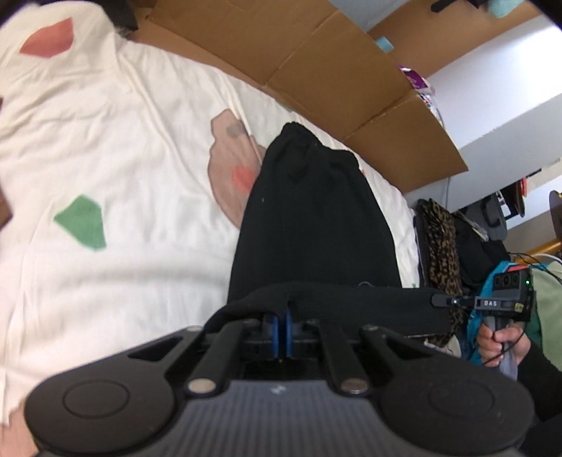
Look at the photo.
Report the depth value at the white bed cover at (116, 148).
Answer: The estimated depth of the white bed cover at (116, 148) from the camera is 18.7 cm.
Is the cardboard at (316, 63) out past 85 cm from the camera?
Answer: no
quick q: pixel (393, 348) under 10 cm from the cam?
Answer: yes
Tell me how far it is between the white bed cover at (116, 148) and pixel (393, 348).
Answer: The vector from the white bed cover at (116, 148) to pixel (393, 348) has a length of 24.5 cm.
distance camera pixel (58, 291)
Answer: The image puts pixel (58, 291) at a depth of 12.8 cm.
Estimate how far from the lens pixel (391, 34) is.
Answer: Seen from the camera, pixel (391, 34) lies at a depth of 49.3 cm.
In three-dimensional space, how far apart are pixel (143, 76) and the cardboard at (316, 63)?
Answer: A string stretched from pixel (143, 76) to the cardboard at (316, 63) would measure 28.7 cm.
